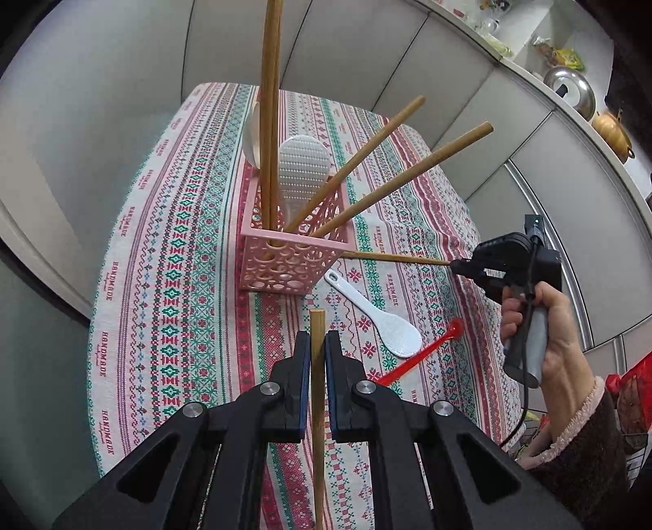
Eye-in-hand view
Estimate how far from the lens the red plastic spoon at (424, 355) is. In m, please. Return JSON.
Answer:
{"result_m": 0.272}
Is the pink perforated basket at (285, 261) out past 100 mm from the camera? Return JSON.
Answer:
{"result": true}
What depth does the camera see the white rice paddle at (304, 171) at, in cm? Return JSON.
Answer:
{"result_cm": 18.4}
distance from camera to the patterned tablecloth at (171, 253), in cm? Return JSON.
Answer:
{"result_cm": 22.3}
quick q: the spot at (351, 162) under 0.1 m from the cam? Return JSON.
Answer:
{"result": false}
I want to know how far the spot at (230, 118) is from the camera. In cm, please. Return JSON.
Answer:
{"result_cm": 35.7}
